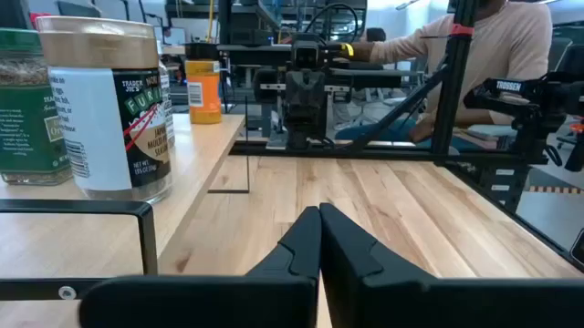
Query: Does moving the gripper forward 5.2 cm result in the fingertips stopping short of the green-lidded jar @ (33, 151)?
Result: yep
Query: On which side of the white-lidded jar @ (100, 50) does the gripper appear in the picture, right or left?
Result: right
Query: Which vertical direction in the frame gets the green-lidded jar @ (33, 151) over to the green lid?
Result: up
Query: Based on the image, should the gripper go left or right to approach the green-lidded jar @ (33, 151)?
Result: left
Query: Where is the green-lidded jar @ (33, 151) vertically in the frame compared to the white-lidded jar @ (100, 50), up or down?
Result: down
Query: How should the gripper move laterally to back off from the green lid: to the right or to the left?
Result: right
